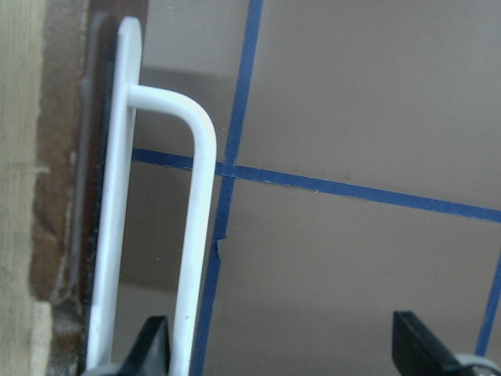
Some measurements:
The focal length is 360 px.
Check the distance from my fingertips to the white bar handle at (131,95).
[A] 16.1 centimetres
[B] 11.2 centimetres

B

